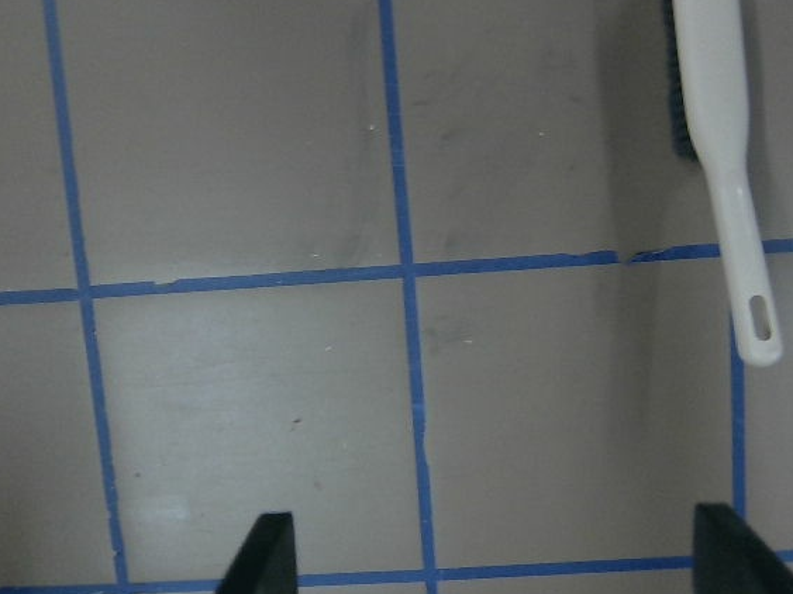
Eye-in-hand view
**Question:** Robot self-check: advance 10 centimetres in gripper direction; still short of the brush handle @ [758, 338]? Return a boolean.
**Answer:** True

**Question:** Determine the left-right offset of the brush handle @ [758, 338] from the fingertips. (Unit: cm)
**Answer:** Close to 17.6 centimetres to the right.

